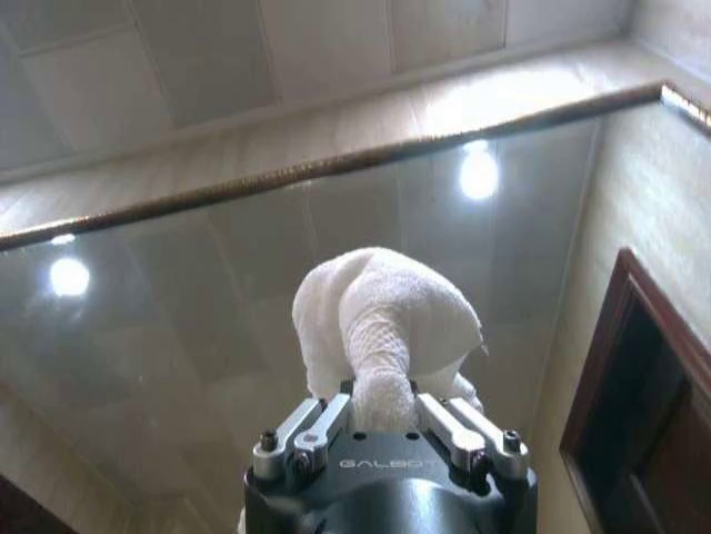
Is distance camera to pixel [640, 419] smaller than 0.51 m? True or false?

false

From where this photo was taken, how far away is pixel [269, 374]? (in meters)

1.426

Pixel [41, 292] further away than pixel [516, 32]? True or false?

true

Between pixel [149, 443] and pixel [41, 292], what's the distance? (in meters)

0.679

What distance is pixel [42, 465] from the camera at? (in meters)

1.444

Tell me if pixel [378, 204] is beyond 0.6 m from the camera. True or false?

true

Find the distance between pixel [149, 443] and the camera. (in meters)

1.583

